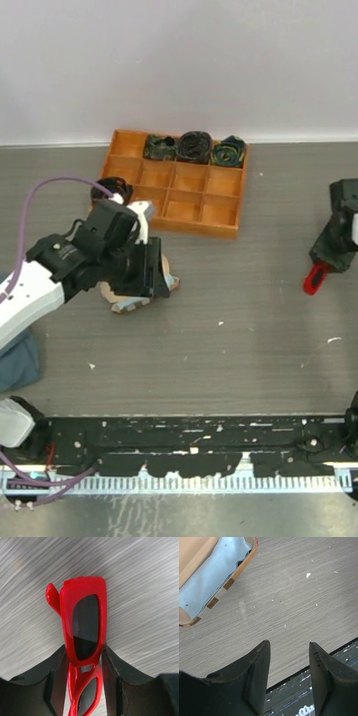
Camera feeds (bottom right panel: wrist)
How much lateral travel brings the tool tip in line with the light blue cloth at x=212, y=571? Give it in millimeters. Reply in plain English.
The left/right displacement of the light blue cloth at x=212, y=571 relative to the tool tip is 105 millimeters to the left.
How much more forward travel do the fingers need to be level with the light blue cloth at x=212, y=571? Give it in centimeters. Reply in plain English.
The remaining forward travel before the fingers are even with the light blue cloth at x=212, y=571 is 11.7 centimeters.
